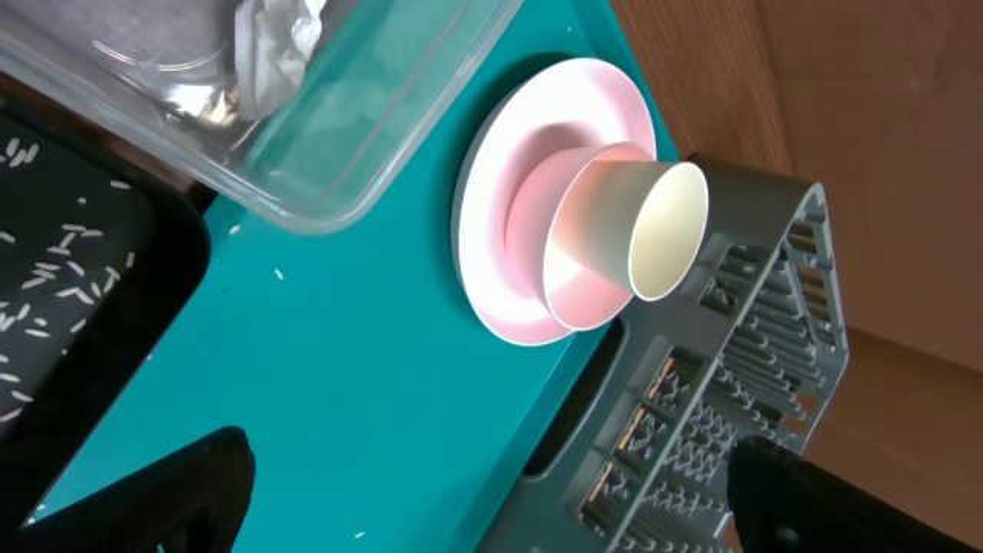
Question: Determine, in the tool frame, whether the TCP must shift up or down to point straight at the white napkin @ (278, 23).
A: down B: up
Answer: B: up

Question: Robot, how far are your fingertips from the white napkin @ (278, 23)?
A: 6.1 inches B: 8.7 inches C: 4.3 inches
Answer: A: 6.1 inches

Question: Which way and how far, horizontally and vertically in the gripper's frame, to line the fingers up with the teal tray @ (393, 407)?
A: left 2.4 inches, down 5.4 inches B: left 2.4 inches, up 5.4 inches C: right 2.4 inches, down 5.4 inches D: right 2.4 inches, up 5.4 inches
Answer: A: left 2.4 inches, down 5.4 inches

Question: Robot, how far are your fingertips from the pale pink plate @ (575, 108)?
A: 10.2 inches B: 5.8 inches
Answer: A: 10.2 inches

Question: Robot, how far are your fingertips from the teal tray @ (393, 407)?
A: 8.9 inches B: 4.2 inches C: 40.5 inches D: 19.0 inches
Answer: A: 8.9 inches

